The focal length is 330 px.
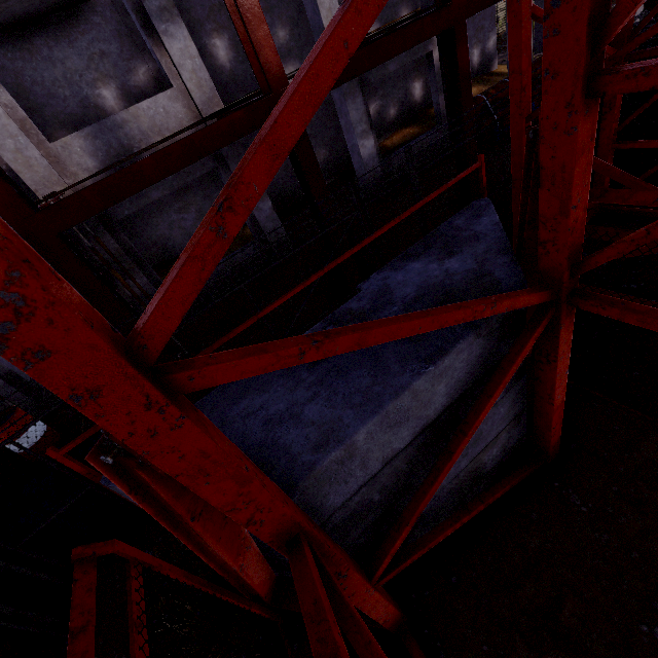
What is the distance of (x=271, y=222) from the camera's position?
9.79 m

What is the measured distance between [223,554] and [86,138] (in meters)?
8.81

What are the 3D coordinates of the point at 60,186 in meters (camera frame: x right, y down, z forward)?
(-5.79, -3.07, 7.09)

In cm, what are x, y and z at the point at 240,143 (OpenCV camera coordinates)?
(-231, -483, 855)

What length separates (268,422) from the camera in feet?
7.80

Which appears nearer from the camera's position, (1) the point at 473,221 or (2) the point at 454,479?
(2) the point at 454,479

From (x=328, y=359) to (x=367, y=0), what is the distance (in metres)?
2.07

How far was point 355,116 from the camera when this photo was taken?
32.4ft

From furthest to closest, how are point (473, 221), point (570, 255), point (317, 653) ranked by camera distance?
point (473, 221)
point (570, 255)
point (317, 653)

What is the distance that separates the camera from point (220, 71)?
1114cm

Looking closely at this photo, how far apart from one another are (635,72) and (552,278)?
3.68 ft

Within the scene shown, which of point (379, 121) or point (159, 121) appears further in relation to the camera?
point (379, 121)

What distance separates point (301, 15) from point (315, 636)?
16.2 m

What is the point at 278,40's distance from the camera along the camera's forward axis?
1166 cm

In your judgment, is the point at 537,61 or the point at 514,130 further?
the point at 537,61

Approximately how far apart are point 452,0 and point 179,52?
5.71 metres

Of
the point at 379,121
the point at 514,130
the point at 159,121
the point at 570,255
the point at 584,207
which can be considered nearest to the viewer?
the point at 584,207

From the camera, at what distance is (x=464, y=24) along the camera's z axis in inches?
248

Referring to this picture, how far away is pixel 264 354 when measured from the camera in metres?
1.20

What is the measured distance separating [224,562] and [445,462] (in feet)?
5.97

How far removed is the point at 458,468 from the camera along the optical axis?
3.04 metres

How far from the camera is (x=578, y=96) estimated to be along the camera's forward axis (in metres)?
1.51

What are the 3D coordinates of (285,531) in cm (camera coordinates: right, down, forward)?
(-21, 98, 160)
